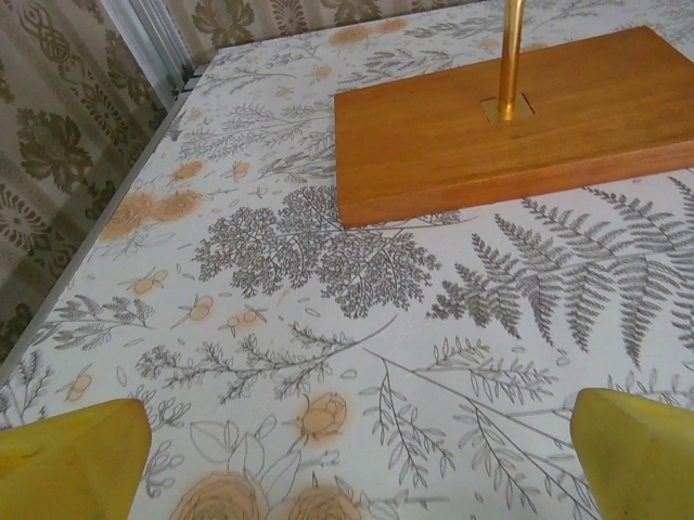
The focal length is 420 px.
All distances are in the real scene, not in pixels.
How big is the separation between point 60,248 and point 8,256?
4.2cm

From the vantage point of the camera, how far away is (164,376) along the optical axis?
203 millimetres

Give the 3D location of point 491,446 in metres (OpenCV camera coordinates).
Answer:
(0.052, 0.068, 0.153)

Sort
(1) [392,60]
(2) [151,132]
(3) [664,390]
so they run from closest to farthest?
1. (3) [664,390]
2. (1) [392,60]
3. (2) [151,132]

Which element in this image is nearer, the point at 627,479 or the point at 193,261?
the point at 627,479

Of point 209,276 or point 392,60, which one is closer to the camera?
point 209,276

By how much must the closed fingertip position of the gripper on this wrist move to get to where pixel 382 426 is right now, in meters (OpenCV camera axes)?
(0.011, 0.031, 0.073)

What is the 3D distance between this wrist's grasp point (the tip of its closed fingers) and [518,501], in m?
0.086

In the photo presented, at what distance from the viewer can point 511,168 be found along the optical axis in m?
0.219

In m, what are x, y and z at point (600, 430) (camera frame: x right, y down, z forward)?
(0.050, 0.034, 0.084)

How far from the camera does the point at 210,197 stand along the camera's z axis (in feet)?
0.940

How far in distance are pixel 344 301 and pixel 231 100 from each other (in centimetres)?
25.2

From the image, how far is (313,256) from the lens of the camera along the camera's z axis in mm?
232

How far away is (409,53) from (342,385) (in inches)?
11.52

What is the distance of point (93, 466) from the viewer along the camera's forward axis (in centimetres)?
7.7

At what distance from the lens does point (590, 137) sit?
0.724 feet

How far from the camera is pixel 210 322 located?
219 mm

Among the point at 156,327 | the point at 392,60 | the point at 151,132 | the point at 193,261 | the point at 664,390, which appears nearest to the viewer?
the point at 664,390

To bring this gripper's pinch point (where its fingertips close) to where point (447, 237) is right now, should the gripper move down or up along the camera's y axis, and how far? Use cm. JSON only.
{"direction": "up", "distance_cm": 4.6}

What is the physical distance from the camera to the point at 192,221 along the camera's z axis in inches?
10.84

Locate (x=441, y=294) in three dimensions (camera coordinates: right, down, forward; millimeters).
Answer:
(43, 16, 199)

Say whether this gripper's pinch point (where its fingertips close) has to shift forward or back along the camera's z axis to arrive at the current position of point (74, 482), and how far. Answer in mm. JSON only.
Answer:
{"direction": "back", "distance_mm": 22}

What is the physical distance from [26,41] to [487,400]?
0.418 metres

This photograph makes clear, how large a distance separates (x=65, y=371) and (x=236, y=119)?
0.734 feet

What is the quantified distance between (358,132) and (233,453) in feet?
0.633

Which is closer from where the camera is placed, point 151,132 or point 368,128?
point 368,128

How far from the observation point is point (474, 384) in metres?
0.169
